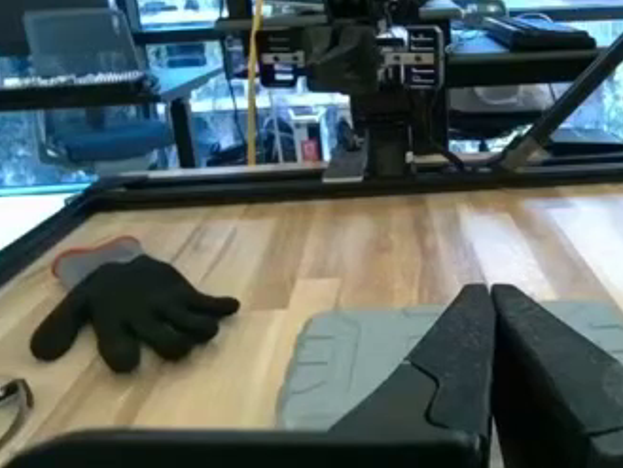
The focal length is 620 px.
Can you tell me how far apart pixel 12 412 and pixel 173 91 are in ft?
5.843

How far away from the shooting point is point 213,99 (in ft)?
9.329

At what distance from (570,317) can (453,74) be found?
86.3 cm

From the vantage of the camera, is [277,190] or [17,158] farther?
[17,158]

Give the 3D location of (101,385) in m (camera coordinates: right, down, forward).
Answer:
(-0.137, 0.101, 0.445)

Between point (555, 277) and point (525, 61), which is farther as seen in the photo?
point (525, 61)

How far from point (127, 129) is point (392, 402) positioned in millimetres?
3177

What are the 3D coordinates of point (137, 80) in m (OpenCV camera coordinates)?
(-0.539, -0.489, 2.053)

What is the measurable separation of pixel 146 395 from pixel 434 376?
15.24 inches

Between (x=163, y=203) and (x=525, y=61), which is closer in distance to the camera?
(x=163, y=203)

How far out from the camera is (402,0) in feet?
2.032

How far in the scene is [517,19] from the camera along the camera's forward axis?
4.135 feet

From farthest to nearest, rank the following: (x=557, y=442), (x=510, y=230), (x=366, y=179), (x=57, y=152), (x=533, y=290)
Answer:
1. (x=57, y=152)
2. (x=366, y=179)
3. (x=510, y=230)
4. (x=533, y=290)
5. (x=557, y=442)

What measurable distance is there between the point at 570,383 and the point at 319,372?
0.288 meters

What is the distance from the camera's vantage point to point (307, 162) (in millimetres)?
873

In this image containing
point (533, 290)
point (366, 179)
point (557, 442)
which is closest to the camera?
point (557, 442)

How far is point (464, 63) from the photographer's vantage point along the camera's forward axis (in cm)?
110.7

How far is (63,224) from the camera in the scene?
2.478 ft

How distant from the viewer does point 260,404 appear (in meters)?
0.398

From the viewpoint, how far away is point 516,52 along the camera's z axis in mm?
1123

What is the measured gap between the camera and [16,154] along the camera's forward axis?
3.686 metres

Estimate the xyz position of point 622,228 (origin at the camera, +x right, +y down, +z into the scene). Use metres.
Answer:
(0.316, -0.005, 0.582)

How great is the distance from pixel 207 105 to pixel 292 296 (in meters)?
2.448
